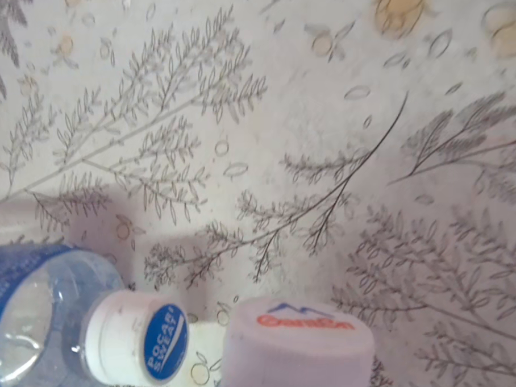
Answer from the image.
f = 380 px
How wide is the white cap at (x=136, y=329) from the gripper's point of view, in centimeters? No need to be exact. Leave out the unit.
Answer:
3
